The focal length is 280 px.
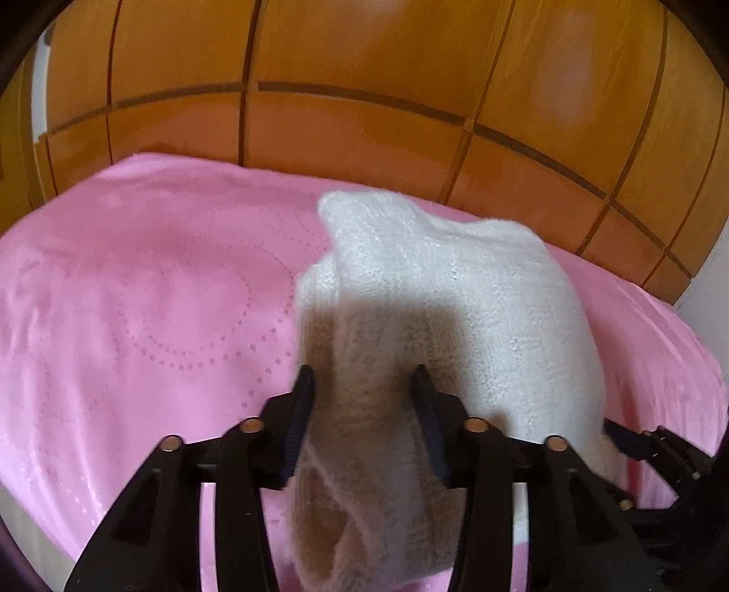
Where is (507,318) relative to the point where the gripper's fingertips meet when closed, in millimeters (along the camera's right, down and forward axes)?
(76, -27, 5)

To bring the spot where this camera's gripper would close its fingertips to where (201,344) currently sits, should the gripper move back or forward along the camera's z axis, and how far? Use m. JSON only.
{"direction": "forward", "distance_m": 0.038}

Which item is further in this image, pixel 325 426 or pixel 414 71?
pixel 414 71

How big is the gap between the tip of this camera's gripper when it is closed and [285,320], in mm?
90

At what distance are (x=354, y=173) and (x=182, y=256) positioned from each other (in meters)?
0.326

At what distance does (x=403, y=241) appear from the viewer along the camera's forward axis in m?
0.145

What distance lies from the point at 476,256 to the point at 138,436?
0.233 meters

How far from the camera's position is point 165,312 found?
0.579 feet

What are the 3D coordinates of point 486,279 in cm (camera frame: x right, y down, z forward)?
(7.0, -1.4, 14.9)

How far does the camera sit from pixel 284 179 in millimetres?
400

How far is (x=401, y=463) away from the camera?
0.094 m

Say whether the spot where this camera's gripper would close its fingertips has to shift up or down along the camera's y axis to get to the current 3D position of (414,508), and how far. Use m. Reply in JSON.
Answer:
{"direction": "down", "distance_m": 0.042}

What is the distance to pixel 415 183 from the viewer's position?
45.5cm

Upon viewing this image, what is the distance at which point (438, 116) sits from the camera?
1.200 feet

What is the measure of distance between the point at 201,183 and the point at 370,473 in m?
0.421

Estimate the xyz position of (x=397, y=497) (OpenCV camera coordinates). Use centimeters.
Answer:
(1.3, 7.2, 8.6)

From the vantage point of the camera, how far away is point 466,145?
1.301ft

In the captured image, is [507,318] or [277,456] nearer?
[277,456]

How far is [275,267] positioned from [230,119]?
346 mm

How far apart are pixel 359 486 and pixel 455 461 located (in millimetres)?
42

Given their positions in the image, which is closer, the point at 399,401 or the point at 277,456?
the point at 277,456

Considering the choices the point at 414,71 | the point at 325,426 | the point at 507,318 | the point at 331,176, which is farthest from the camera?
the point at 331,176

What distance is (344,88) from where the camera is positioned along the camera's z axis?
34.1cm

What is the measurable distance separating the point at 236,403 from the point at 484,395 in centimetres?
13.5

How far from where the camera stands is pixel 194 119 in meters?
0.354

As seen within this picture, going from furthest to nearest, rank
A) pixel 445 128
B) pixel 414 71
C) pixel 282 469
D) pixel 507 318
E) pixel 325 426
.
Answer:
pixel 445 128
pixel 414 71
pixel 507 318
pixel 325 426
pixel 282 469

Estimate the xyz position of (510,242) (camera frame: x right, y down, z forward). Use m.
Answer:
(0.113, -0.048, 0.194)
